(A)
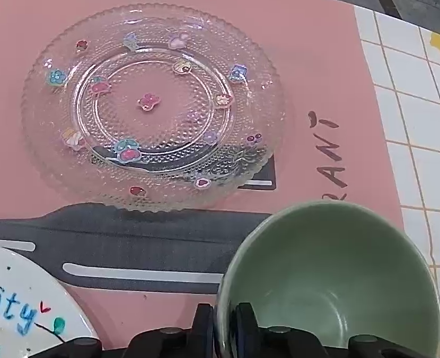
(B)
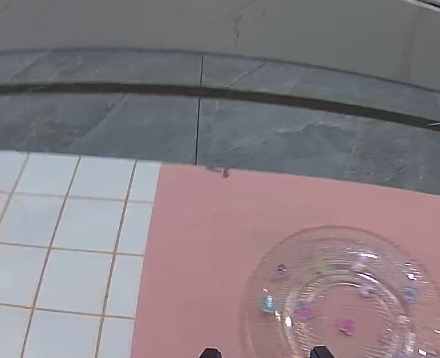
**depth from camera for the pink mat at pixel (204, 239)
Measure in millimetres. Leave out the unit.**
301

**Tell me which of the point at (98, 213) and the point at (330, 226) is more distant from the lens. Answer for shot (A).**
point at (98, 213)

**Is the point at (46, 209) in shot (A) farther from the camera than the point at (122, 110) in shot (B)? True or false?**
false

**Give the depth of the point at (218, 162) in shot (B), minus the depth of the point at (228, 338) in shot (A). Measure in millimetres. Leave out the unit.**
826

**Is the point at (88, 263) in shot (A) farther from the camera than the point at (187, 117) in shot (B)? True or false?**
false

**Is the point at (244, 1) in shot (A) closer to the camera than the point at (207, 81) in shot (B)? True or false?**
true

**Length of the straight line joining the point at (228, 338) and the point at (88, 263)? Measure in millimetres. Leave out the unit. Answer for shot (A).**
83

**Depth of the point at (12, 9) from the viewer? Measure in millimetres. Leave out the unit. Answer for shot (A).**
244

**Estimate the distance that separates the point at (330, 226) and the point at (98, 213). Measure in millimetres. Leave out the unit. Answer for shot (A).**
109

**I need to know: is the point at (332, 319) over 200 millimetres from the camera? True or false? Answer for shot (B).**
true

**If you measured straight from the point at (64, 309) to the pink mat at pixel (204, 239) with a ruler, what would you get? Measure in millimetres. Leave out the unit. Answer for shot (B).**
108

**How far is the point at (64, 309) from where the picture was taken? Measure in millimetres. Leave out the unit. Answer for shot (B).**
251

